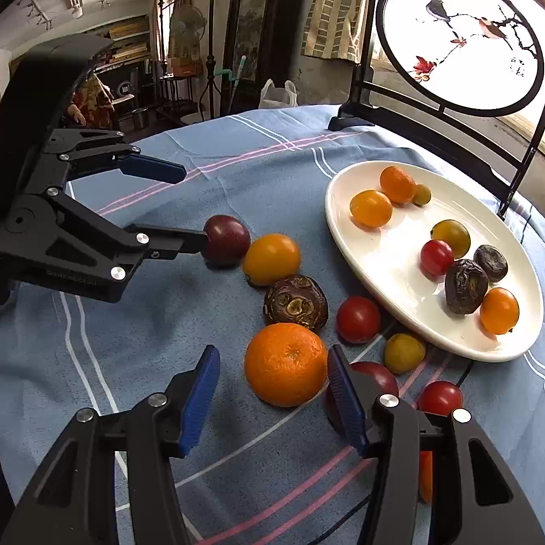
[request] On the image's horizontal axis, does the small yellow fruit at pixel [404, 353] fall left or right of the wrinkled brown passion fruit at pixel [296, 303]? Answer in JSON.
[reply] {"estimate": "right"}
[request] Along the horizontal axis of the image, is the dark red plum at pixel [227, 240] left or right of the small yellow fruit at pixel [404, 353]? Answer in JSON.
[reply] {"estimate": "left"}
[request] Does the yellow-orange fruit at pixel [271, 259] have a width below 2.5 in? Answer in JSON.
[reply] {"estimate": true}
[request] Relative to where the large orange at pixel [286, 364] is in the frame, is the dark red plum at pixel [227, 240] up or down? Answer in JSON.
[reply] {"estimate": "up"}
